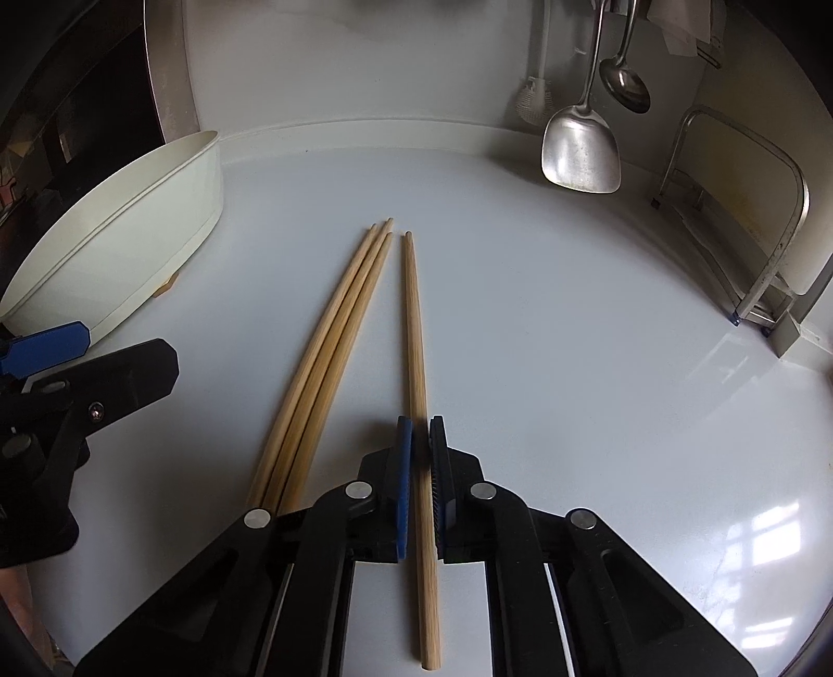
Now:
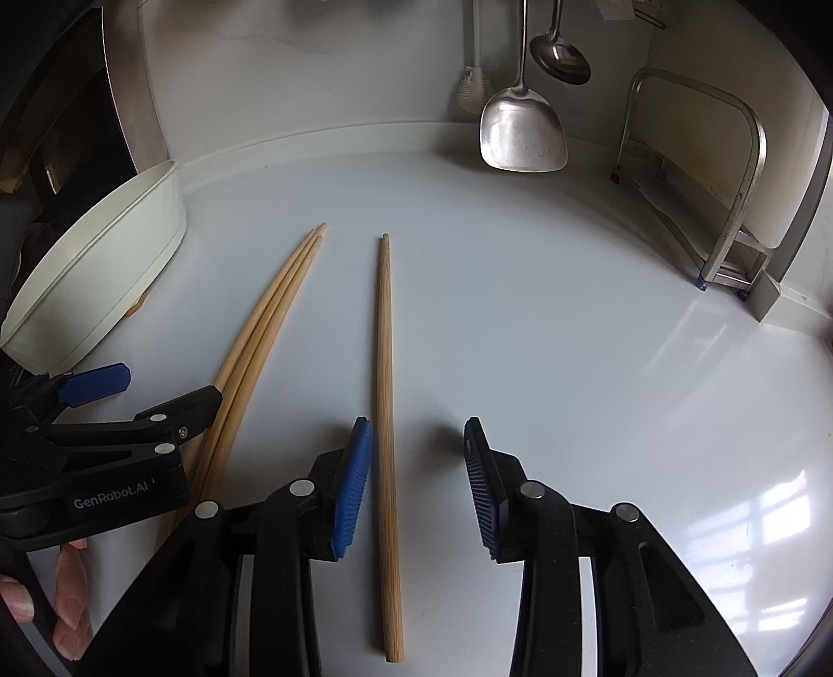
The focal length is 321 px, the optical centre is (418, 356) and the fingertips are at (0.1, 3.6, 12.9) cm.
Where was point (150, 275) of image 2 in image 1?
[184, 255]
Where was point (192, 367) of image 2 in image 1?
[226, 361]
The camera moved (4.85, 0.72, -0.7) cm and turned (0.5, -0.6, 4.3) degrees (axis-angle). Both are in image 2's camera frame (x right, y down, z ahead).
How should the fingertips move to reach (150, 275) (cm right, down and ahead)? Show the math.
Match in image 1: (184, 255)
Lens distortion: too large to triangulate
Depth ≈ 19.5 cm
Right of the camera ≈ -22.8 cm
Down from the camera ≈ -6.8 cm
From the fingertips = (right, down, depth) - fingertips = (-22.8, -6.8, 19.5) - (0.1, 3.6, 12.9) = (-22.9, -10.4, 6.6) cm
Between the fingers? no
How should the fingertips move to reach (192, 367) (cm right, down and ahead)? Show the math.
Match in image 1: (226, 361)
Lens distortion: too large to triangulate
Depth ≈ 15.5 cm
Right of the camera ≈ -13.3 cm
Down from the camera ≈ 0.7 cm
From the fingertips = (right, down, depth) - fingertips = (-13.3, 0.7, 15.5) - (0.1, 3.6, 12.9) = (-13.4, -2.9, 2.6) cm
Between the fingers? no
